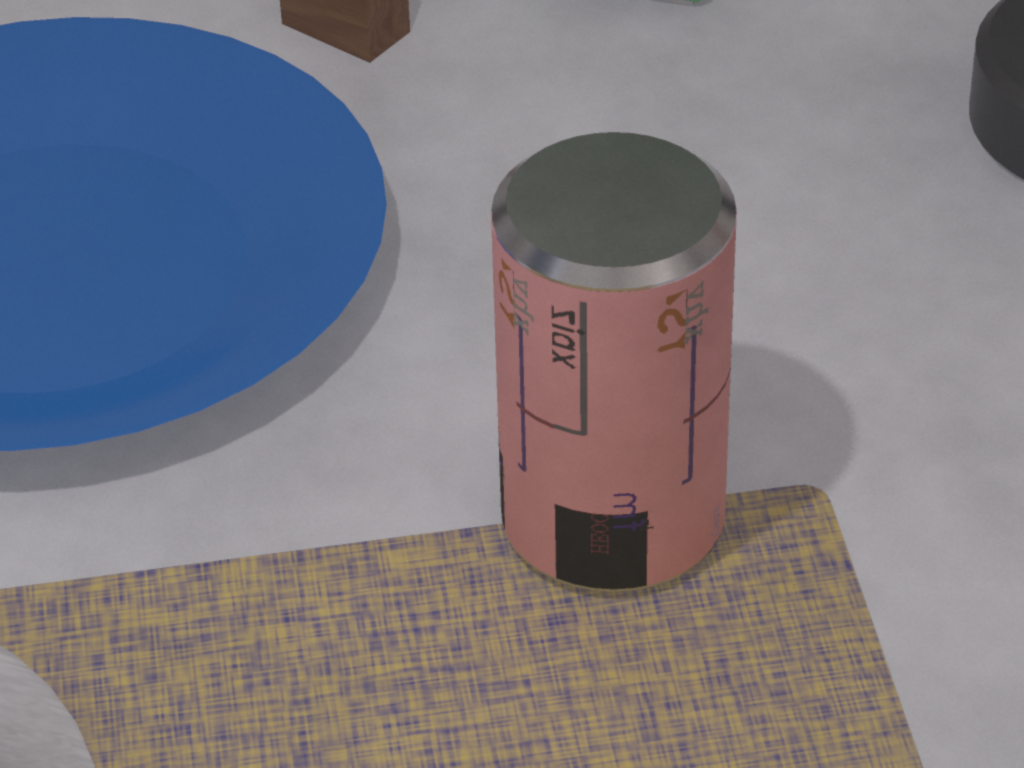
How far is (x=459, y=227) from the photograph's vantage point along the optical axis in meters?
0.98

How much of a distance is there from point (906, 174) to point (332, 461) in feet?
0.76

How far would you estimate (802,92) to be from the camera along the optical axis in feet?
3.38

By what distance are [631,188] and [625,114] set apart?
231 millimetres

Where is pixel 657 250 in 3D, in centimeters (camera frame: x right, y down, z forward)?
(3.8, -3.5, 77.5)

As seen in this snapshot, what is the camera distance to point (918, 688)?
2.703 feet

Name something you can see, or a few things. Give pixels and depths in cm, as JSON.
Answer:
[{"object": "can", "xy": [613, 358], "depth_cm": 78.6}]

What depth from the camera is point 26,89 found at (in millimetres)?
1019

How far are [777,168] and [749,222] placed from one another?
31mm

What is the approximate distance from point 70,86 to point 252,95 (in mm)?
66

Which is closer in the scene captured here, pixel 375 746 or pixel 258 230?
pixel 375 746

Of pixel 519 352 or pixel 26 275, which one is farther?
pixel 26 275

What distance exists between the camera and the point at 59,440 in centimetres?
87.1

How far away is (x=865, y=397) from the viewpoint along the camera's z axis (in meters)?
0.91

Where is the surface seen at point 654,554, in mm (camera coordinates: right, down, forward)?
(41, 48, 839)

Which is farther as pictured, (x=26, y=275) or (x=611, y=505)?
(x=26, y=275)

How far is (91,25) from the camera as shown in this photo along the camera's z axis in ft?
3.37

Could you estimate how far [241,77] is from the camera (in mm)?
1010
